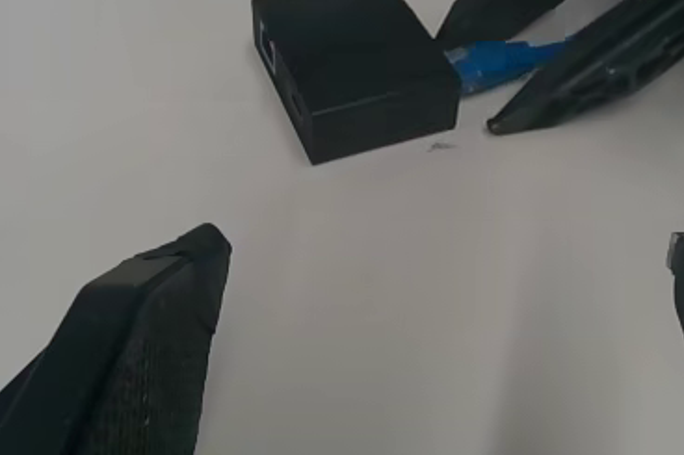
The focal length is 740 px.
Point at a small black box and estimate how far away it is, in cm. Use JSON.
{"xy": [363, 78], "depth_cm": 19.3}
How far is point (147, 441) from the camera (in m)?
0.073
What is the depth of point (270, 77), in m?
0.215
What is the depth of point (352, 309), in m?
0.168
